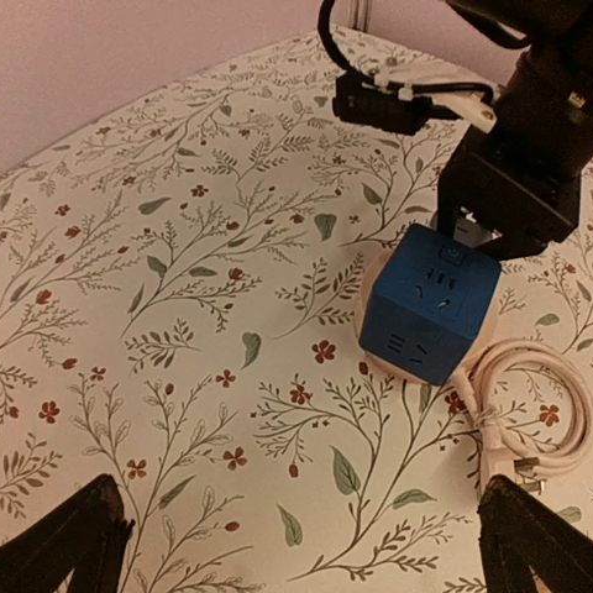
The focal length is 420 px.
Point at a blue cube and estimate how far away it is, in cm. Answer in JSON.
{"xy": [431, 295], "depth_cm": 20.4}
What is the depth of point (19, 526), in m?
0.200
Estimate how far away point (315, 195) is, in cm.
38.0
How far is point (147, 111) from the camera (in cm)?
47.9
